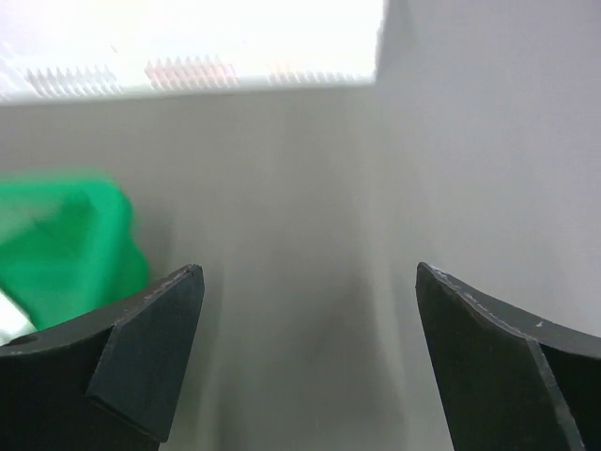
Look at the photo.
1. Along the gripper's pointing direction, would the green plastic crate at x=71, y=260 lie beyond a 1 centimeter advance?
Yes
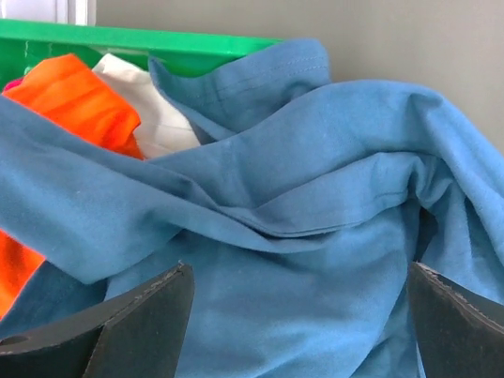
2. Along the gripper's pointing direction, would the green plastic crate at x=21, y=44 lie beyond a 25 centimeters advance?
No
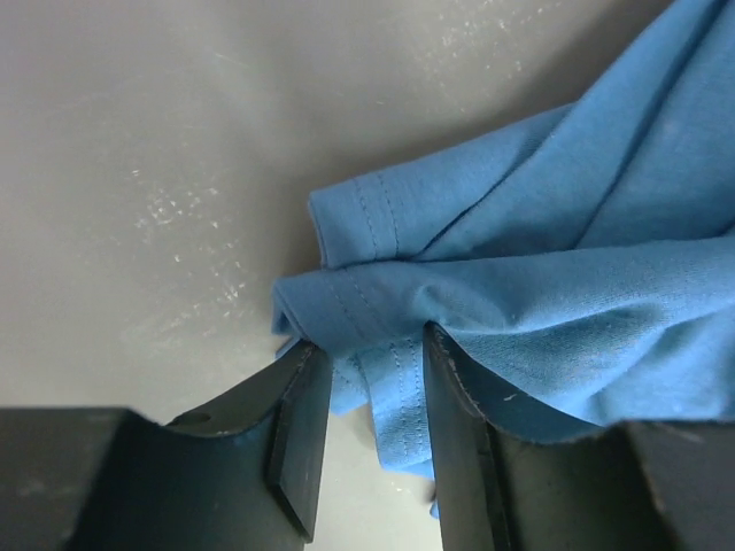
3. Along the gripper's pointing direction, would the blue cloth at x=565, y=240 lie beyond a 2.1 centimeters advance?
No
